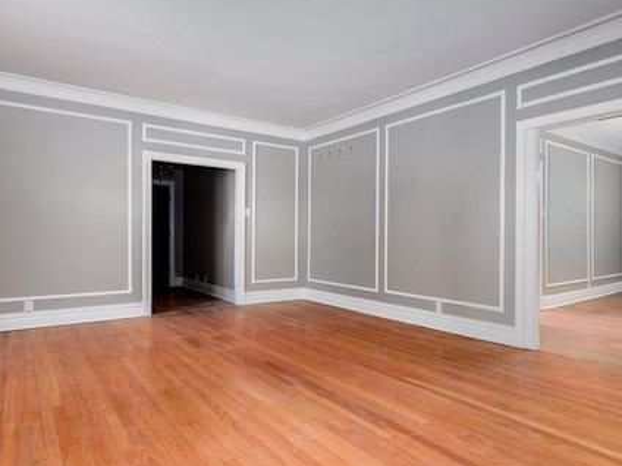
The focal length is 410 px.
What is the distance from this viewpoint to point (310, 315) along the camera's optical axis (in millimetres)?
5320

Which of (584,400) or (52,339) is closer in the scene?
(584,400)

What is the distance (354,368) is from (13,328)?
3759 mm

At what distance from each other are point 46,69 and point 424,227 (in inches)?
169

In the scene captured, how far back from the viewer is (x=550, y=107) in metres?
3.45

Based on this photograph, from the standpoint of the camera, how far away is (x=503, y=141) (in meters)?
3.85

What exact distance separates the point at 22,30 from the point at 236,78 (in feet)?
5.90

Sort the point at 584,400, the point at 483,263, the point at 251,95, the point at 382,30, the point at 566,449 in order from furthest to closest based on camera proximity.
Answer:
the point at 251,95, the point at 483,263, the point at 382,30, the point at 584,400, the point at 566,449

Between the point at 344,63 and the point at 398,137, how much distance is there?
1381 mm

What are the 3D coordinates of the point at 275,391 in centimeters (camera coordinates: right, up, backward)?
(-23, -107, -279)

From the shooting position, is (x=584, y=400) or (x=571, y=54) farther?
(x=571, y=54)

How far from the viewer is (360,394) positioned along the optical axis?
8.89 feet

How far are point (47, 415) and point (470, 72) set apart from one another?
4398 millimetres

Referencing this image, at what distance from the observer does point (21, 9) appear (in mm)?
3184

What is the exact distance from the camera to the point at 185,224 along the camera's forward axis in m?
8.25

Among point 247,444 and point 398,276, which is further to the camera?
point 398,276

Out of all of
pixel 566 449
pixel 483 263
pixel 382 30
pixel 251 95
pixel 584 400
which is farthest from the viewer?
pixel 251 95

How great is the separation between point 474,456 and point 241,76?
3.96 metres

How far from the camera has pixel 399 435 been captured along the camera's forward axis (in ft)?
7.02

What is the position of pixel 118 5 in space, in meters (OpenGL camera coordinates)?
(-1.38, 1.64, -3.07)

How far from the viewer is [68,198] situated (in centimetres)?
491

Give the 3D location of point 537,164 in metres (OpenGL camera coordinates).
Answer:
(2.09, 0.63, -3.63)

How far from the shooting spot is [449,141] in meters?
4.39
